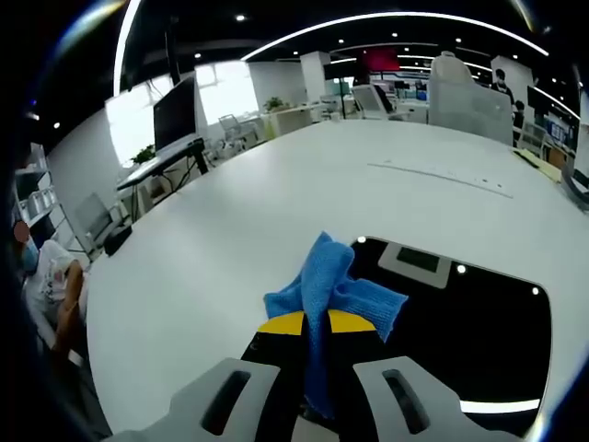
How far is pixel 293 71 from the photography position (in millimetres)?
4783

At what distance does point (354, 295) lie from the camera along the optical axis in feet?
0.385

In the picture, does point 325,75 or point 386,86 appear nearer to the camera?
point 386,86

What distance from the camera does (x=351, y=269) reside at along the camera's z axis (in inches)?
6.19

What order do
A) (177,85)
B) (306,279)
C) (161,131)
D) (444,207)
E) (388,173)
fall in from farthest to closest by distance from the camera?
(161,131), (177,85), (388,173), (444,207), (306,279)

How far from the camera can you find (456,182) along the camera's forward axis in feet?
0.805

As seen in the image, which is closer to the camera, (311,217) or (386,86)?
(311,217)

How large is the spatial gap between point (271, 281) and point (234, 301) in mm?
39

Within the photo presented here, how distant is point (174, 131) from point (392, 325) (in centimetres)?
78.4

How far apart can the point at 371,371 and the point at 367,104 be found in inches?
85.74

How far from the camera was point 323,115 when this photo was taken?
413.8cm

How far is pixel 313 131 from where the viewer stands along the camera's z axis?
0.721 metres

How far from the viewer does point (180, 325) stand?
0.450 ft

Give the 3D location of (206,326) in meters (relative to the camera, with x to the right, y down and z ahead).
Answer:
(-0.087, 0.087, 0.136)

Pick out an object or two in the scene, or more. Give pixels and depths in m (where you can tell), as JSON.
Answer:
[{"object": "blue cleaning cloth", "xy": [331, 286], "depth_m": 0.117}, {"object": "big white table", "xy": [276, 203], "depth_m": 0.281}, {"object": "flat rectangular mirror", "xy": [461, 314]}]

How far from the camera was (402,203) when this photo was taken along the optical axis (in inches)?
8.86

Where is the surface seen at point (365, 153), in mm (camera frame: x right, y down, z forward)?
(131, -163, 400)

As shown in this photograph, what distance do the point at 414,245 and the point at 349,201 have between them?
109 mm
